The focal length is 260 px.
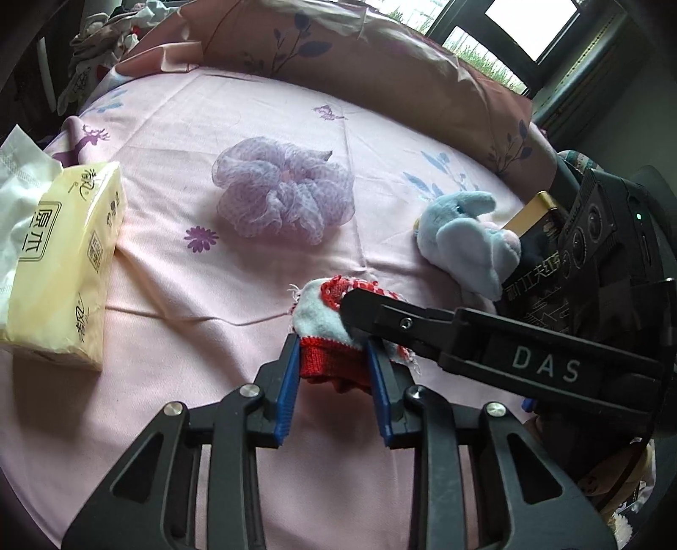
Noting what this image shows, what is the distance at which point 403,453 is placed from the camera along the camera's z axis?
0.135 m

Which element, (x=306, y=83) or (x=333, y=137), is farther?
(x=306, y=83)

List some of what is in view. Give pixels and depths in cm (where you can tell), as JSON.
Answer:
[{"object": "yellow tissue pack", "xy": [63, 262]}, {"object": "pink floral pillow", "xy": [338, 59], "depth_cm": 36.2}, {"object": "purple mesh scrunchie", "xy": [283, 191]}, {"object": "pink bed sheet", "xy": [211, 296], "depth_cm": 14.4}, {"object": "dark box", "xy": [541, 237], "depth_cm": 20.0}, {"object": "blue plush dolphin", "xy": [469, 241], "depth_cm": 17.9}]

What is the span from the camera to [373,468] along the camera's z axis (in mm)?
124

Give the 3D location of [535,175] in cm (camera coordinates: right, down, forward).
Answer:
(56.9, -29.5, 55.4)

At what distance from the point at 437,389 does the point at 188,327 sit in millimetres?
174

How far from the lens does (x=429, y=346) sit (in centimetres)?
8.5

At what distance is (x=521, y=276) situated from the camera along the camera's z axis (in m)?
0.222

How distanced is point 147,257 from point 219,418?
12.4 centimetres

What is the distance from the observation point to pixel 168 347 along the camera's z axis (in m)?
0.119

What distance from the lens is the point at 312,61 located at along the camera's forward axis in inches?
14.31

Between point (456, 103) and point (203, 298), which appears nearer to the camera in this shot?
point (203, 298)

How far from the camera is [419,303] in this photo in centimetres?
21.0

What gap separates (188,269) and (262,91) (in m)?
0.314

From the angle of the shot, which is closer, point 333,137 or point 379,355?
point 379,355

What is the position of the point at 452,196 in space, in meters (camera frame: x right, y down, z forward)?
(0.102, -0.073, 0.211)

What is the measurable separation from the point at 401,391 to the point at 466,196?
0.192 m

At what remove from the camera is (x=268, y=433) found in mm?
65
